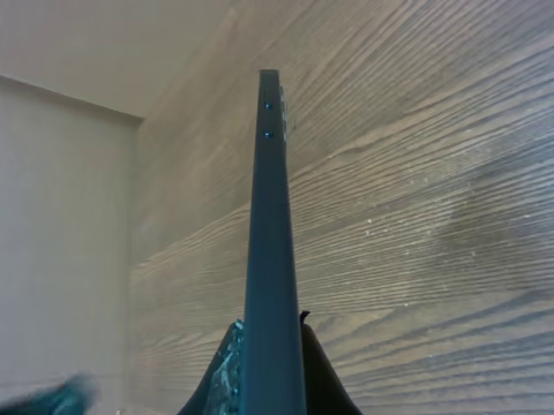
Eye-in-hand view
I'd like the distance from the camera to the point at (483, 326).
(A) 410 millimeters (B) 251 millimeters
B
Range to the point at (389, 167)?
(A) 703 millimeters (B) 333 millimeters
B
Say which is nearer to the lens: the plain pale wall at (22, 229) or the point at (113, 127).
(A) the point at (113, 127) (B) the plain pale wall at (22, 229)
B
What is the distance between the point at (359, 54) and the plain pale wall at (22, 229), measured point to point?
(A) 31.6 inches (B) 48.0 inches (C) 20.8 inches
A
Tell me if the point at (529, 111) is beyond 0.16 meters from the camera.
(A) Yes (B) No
A
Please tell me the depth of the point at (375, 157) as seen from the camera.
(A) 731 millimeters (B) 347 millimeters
B
